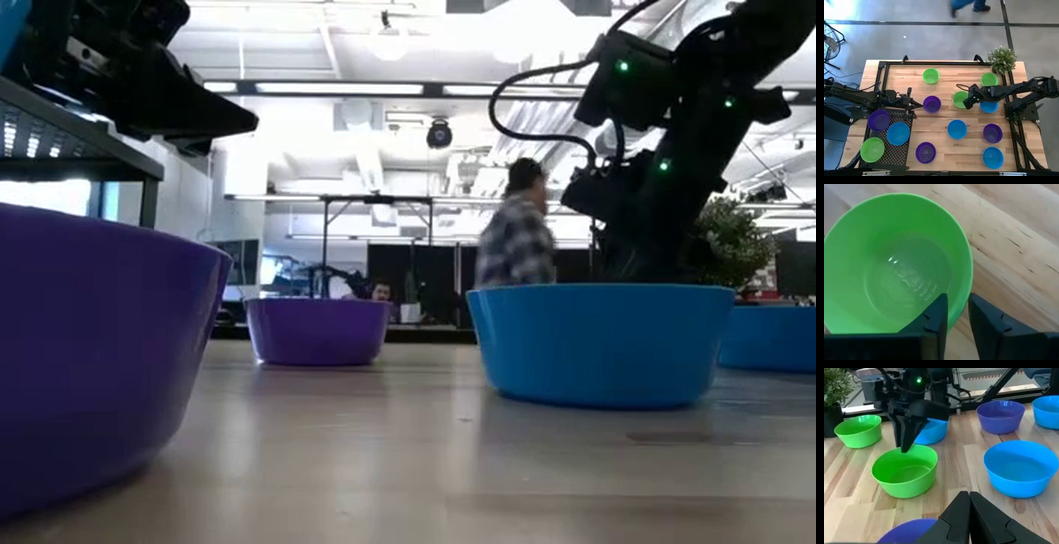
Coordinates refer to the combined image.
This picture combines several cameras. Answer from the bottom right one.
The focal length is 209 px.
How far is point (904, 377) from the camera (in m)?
0.356
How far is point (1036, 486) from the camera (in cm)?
30.9
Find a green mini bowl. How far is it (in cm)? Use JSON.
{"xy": [905, 471], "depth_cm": 42.8}
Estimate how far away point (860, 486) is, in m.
0.410
